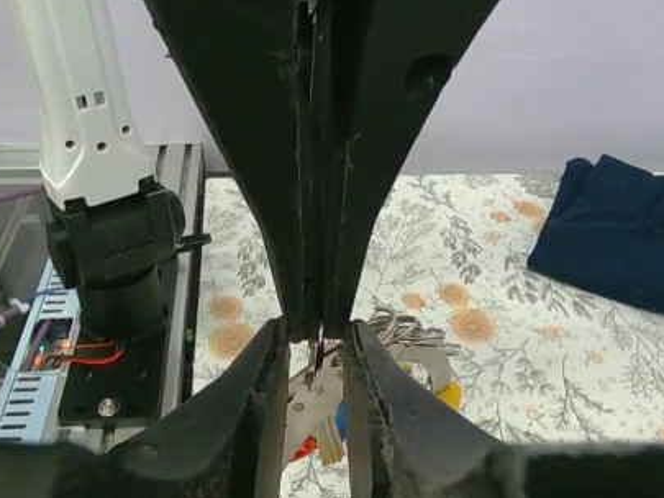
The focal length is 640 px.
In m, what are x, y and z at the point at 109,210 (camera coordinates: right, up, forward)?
(-0.146, 0.025, 0.416)

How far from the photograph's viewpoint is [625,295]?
578 millimetres

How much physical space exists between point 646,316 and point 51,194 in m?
0.495

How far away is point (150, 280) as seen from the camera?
0.480 metres

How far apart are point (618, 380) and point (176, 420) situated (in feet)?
1.624

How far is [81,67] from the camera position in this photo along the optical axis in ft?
1.185

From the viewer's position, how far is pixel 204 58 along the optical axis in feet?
0.292

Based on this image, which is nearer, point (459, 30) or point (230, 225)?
point (459, 30)

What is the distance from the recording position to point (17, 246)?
0.628 metres

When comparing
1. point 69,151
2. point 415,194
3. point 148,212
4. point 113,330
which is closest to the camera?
point 69,151

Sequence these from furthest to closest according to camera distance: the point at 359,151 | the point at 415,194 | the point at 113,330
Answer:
the point at 415,194, the point at 113,330, the point at 359,151

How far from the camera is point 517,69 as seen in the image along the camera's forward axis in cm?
75.3

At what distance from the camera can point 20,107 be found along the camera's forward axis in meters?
0.717

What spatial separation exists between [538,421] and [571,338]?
0.101m

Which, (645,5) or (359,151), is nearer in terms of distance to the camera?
(359,151)

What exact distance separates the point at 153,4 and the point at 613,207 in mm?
650

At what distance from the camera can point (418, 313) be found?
0.558 meters

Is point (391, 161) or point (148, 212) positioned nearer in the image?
point (391, 161)

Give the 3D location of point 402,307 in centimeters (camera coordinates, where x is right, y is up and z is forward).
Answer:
(6.1, -5.1, 56.3)

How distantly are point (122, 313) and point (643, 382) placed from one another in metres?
0.409

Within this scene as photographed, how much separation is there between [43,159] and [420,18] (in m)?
0.356

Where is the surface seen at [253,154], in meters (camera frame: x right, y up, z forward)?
(-0.013, 0.016, 0.108)

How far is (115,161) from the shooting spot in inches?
15.80
